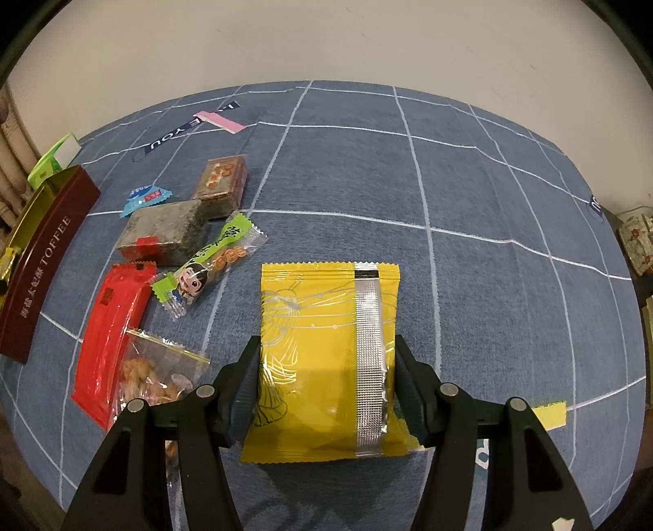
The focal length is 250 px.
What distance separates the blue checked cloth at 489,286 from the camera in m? 0.138 m
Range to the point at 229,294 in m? 0.138 m
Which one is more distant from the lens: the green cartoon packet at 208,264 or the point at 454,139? the point at 454,139
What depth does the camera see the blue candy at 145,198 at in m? 0.148 m
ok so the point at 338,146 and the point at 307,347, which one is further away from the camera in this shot the point at 338,146
